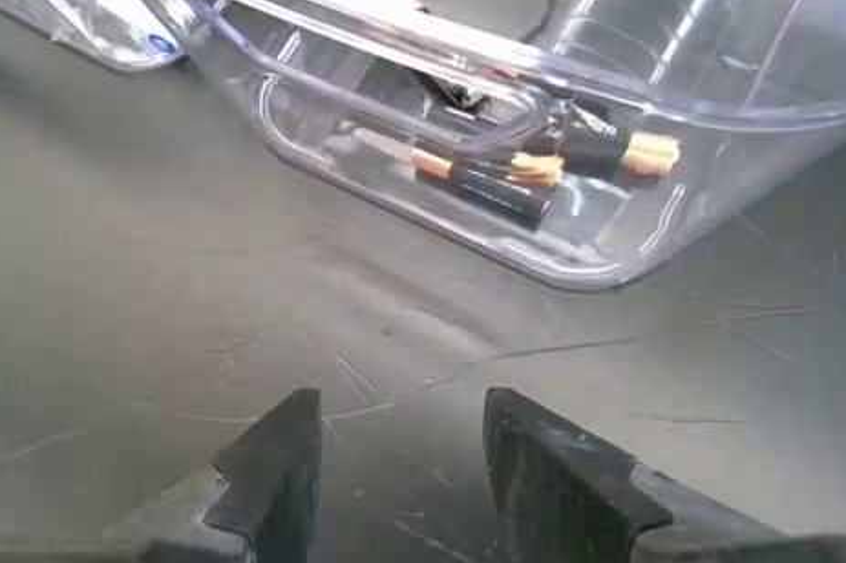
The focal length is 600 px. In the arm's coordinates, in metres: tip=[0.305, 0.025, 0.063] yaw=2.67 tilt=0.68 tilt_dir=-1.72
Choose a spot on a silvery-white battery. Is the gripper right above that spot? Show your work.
Silvery-white battery: pixel (90, 15)
Going straight down, the gripper lands at: (432, 441)
Gap right in the image ≈ -0.132 m
Gap up in the image ≈ 0.172 m
Image right, in the arm's axes = (cos(yaw), sin(yaw)) = (cos(2.67), sin(2.67)) = (-0.891, 0.454)
Image up, in the arm's axes = (-sin(yaw), cos(yaw)) = (-0.454, -0.891)
Move = gap right * image right + gap up * image up = -0.132 * (-0.891, 0.454) + 0.172 * (-0.454, -0.891) = (0.040, -0.213) m
Goal = tip + move = (0.305, 0.025) + (0.040, -0.213) = (0.345, -0.188) m
Length of the move = sqrt(0.040^2 + (-0.213)^2) = 0.217 m
Lined up (within 0.02 m)? 0.217 >= 0.02, so no
